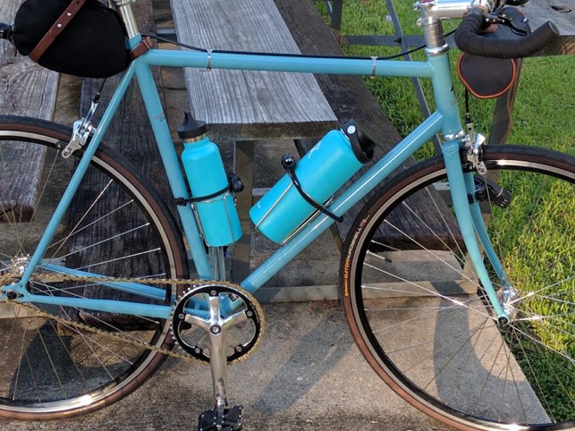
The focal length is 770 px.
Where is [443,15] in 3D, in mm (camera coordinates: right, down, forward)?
(398, -508, 1973)

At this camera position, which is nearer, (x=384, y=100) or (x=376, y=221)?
(x=376, y=221)

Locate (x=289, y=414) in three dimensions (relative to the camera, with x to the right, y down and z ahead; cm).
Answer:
(1, 65, 255)

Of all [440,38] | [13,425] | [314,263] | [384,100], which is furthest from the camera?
[384,100]

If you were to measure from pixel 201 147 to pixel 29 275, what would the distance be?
2.23ft

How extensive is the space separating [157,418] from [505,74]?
1506 millimetres

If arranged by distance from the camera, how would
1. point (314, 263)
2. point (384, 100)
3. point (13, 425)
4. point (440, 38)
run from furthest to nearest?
1. point (384, 100)
2. point (314, 263)
3. point (13, 425)
4. point (440, 38)

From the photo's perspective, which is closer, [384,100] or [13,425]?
[13,425]

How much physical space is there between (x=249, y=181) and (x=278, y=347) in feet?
2.09

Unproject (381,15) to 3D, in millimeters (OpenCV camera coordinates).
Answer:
(751, -1599, 6208)

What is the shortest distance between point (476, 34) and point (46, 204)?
2375 mm

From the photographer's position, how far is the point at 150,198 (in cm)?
222

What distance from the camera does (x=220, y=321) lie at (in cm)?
230

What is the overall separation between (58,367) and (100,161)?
0.89m

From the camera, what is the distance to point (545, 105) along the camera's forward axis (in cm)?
497

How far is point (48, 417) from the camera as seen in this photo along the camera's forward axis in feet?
8.06

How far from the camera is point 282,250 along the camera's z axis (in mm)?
2344

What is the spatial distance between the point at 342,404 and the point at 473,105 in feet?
9.50

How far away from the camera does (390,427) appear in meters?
2.51

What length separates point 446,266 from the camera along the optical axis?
336 centimetres

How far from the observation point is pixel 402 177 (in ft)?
7.14

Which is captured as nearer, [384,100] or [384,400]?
[384,400]

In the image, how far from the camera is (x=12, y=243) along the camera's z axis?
11.0 feet
